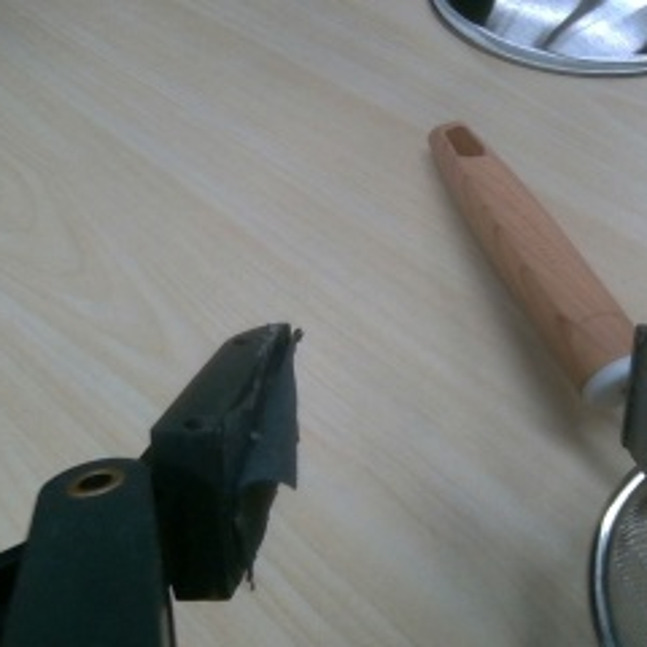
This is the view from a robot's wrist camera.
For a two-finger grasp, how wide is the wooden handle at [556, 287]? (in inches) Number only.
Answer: 0.9
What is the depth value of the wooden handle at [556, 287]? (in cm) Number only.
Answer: 15.5
